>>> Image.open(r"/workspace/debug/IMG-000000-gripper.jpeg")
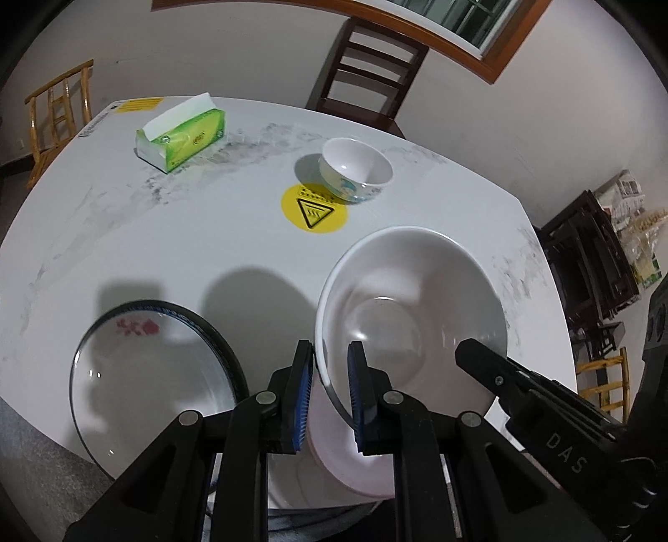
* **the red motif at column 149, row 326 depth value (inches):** 7.6
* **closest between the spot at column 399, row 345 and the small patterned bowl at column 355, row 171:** spot at column 399, row 345
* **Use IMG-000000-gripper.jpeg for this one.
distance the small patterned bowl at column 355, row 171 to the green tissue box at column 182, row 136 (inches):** 11.4
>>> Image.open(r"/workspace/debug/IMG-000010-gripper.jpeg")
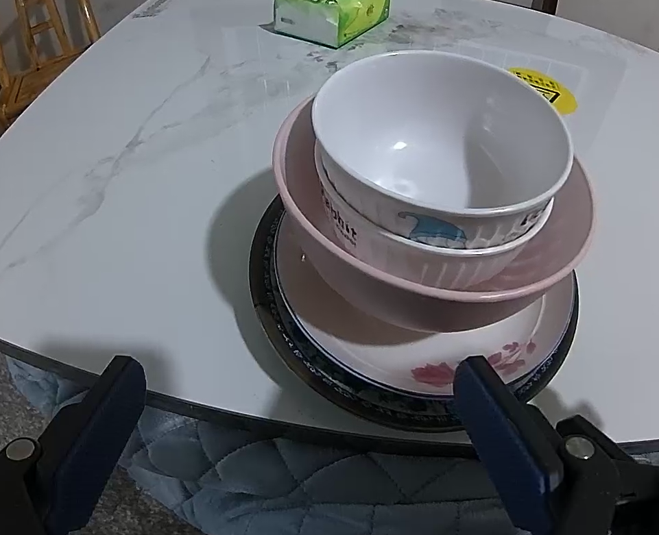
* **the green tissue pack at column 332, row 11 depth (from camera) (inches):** 16.0
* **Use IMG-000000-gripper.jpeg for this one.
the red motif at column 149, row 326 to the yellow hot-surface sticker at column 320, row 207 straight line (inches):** 10.7
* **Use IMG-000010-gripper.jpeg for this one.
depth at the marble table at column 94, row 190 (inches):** 12.0
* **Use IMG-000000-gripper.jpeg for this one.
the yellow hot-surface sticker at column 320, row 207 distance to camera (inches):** 14.2
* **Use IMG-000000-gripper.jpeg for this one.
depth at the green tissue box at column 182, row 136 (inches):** 11.3
